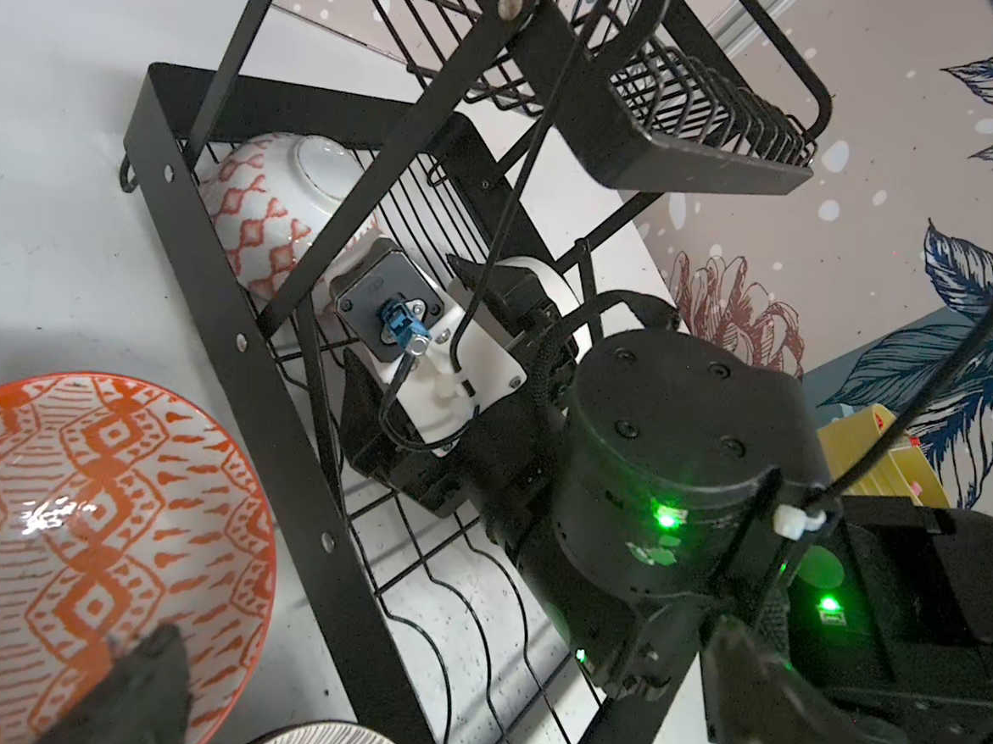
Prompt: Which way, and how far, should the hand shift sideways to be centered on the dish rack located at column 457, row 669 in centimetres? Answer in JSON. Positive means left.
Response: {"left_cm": -0.9}

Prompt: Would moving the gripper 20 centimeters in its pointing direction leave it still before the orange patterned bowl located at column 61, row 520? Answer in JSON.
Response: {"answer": false}

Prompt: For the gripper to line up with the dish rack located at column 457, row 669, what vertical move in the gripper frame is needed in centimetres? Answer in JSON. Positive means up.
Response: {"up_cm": -21.7}

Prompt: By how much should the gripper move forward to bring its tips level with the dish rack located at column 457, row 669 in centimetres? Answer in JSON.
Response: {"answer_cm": 14.2}

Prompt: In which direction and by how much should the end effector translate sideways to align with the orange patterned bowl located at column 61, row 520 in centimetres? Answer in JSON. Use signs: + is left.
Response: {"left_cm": 13.7}

